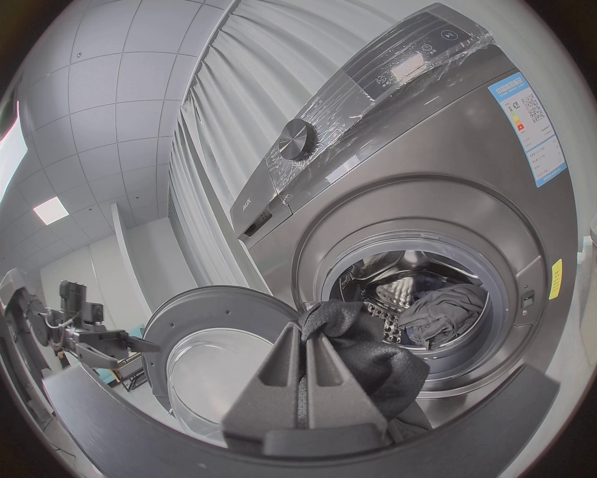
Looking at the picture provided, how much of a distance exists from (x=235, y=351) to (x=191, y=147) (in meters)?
1.852

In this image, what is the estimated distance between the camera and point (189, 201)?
152.9 cm

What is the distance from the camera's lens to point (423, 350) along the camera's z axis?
0.262 m

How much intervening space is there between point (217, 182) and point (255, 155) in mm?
507

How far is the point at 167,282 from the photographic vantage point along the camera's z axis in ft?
10.374

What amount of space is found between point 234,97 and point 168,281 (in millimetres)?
4110

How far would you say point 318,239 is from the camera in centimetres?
27.3

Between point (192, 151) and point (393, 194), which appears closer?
point (393, 194)

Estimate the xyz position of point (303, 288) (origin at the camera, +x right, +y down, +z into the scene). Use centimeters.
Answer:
(0.9, 10.9, 34.2)

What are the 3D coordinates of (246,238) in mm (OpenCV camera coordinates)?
(-134, 1, 400)

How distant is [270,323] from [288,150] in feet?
1.046

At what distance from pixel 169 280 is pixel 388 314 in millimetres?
4475

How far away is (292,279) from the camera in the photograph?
0.343 meters

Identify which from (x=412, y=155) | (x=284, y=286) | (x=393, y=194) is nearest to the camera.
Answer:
(x=412, y=155)

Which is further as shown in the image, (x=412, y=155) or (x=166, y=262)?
(x=166, y=262)

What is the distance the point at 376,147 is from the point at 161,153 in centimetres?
312.6

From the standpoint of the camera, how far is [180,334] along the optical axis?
258 mm

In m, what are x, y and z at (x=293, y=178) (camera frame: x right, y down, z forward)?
(-0.009, -0.089, 0.234)

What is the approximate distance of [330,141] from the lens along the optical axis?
0.590 ft

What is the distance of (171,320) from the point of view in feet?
0.848

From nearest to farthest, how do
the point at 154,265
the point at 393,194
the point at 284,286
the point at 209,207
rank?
1. the point at 393,194
2. the point at 284,286
3. the point at 209,207
4. the point at 154,265

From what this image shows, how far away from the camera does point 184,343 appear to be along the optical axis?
0.843 feet

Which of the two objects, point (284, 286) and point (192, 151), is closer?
point (284, 286)
